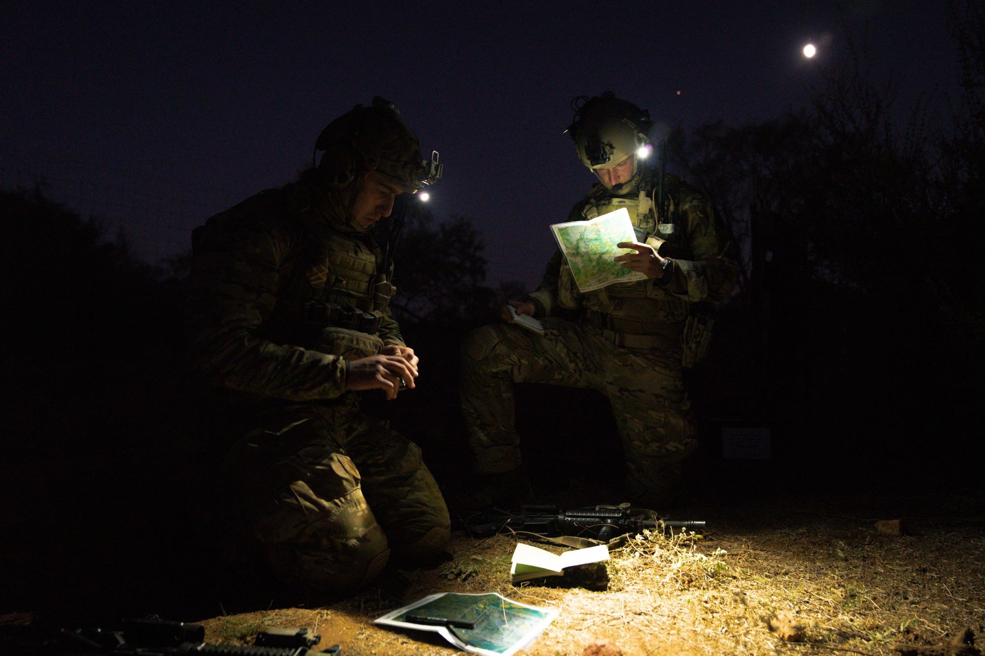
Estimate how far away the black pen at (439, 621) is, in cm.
214.3
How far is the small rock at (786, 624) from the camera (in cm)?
212.1
